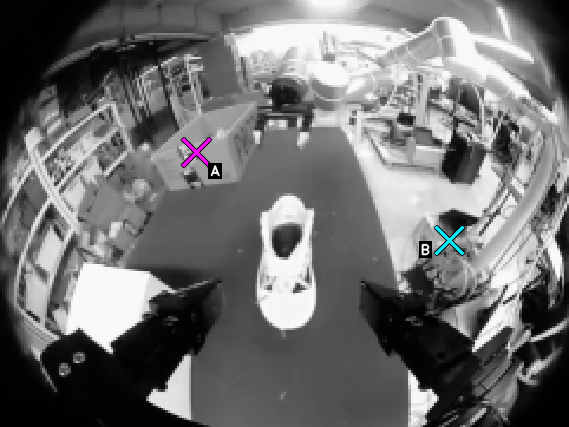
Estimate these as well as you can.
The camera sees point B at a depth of 31.1 inches.
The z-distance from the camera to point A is 18.1 inches.
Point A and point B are 50.0 inches apart.
